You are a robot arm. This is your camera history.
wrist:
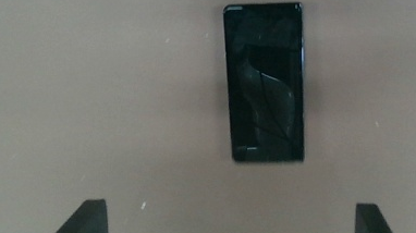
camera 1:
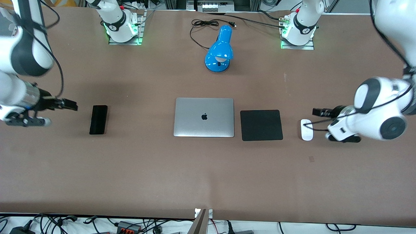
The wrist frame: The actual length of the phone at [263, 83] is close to 16 cm.
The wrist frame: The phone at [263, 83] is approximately 7 cm in width.
